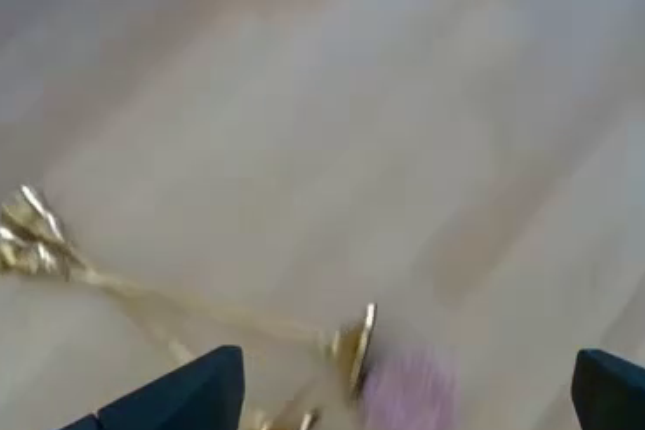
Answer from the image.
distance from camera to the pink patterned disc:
345 mm
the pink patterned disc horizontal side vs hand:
right
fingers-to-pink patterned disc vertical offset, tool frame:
132 mm down
